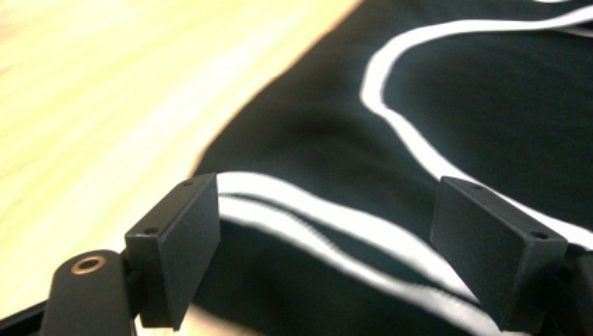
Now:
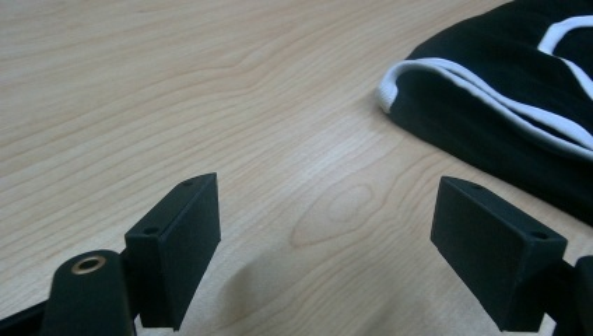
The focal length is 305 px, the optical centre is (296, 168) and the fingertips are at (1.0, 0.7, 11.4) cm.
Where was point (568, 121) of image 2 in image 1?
[397, 229]
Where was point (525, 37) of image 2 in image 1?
[342, 89]
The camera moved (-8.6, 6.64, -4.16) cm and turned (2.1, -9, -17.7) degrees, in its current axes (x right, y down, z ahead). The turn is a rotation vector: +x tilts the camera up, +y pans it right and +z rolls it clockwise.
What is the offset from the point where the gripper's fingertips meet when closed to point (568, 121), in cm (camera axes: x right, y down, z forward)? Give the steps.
Same point in image 1: (397, 229)
Lens distortion: small
Corrected for the turn = (397, 229) rotated by (-2.1, 9, 17.7) degrees = (426, 282)
Shift in y = 282 - 121 = 161 px
Pixels from centre = 282 - 168 = 114 px
Depth = (focal length * move down - pixels from centre * move ahead) / shift = (305 * 6.64 - 114 * (-4.16)) / 161 = (2025.2 - (-474.24)) / 161 = 2499.44 / 161 = 15.5 cm
Right of the camera: about 14.0 cm
Down from the camera: about -2.4 cm
From the fingertips = (right, down, depth) - fingertips = (14.0, -2.4, 15.5) - (1.0, 0.7, 11.4) = (13.0, -3.1, 4.1) cm
Between the fingers? no
